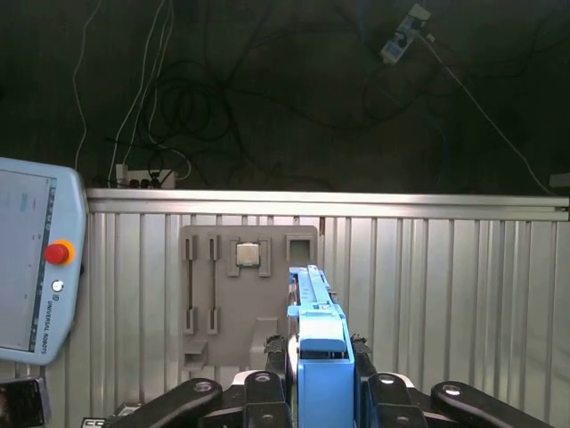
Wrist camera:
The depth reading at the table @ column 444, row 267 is 544 mm.
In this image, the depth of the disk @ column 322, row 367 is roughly 132 mm.
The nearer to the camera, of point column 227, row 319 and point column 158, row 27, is point column 227, row 319.
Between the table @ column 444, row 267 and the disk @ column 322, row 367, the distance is 474 mm.
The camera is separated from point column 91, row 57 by 1388 mm.
